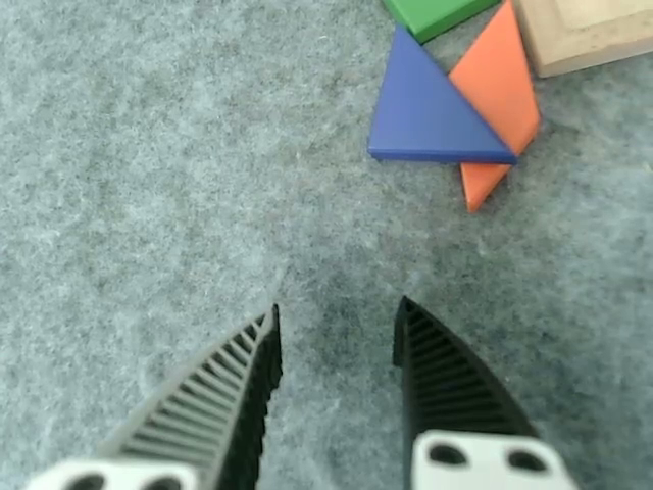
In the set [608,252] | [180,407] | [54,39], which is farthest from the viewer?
[54,39]

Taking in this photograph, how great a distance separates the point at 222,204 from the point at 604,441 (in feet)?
0.458

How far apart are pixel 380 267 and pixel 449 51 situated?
0.080 metres

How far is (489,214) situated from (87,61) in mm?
165

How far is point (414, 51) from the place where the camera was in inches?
6.26

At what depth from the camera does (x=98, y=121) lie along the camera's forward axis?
0.589ft

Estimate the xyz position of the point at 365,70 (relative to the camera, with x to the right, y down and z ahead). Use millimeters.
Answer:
(18, -60, 165)

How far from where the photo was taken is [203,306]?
15.9 cm

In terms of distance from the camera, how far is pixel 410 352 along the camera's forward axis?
10.4 cm

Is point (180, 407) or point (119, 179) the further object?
point (119, 179)

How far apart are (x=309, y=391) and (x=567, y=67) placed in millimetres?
133

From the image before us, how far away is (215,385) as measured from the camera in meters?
0.096

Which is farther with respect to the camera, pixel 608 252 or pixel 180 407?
pixel 608 252

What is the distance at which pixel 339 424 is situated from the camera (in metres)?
0.146

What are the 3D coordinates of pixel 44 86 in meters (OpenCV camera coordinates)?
(-0.110, -0.062, 0.189)

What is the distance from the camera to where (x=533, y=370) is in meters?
0.140

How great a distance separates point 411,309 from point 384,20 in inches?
4.26

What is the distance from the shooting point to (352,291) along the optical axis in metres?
0.152

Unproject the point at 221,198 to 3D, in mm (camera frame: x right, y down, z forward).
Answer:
(-33, -15, 164)

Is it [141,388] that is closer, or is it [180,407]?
[180,407]

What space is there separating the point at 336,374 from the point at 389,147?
7.5 centimetres

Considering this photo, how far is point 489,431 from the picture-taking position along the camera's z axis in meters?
0.083

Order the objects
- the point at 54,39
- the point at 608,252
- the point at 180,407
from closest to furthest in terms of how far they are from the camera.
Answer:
the point at 180,407 < the point at 608,252 < the point at 54,39
